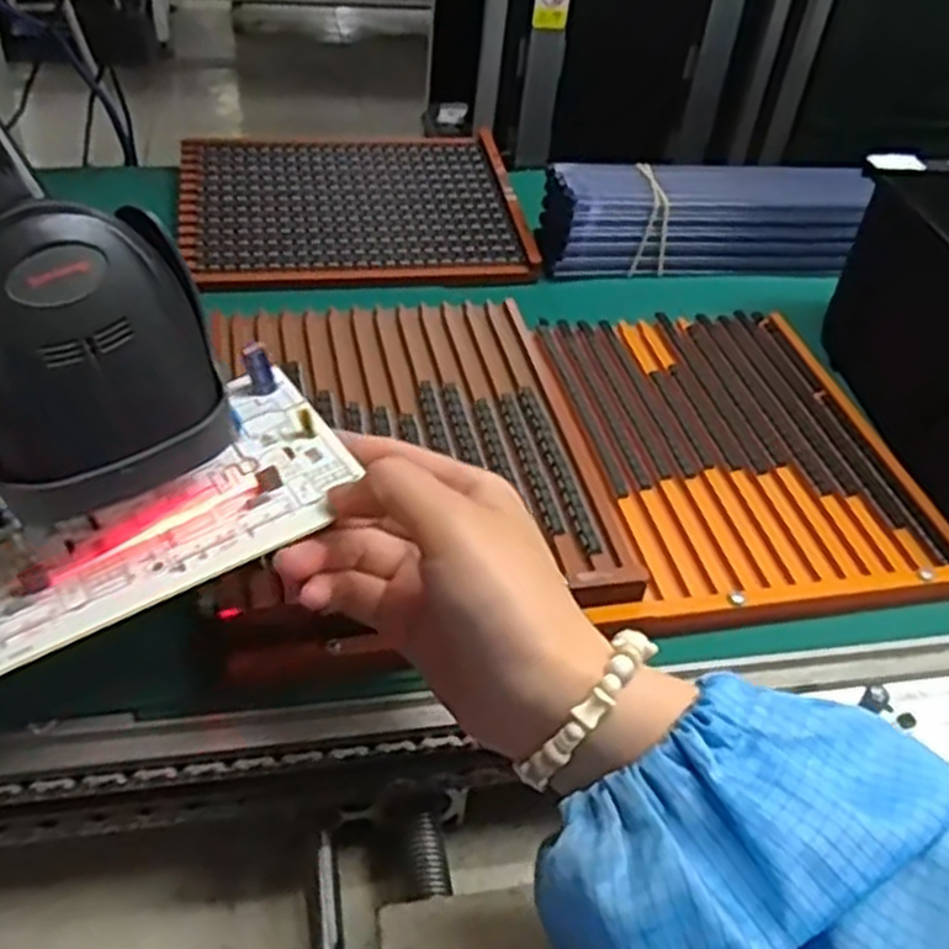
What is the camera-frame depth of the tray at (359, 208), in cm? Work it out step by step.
Edge pixels: (178, 212), (519, 205)
Real size parallel to the image plane: about 24.5 cm
Size in the image = sqrt((519 - 178)^2 + (212 - 205)^2) = 341 px
Focal length: about 950 px
Depth = focal length * real size / size in the image = 950 * 24.5 / 341 = 68.3 cm
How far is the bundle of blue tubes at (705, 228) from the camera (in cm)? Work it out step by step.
Edge pixels: (540, 219), (861, 219)
Real size parallel to the image plane: about 21.9 cm
Size in the image = 861 - 540 = 321 px
Depth = focal length * real size / size in the image = 950 * 21.9 / 321 = 64.8 cm
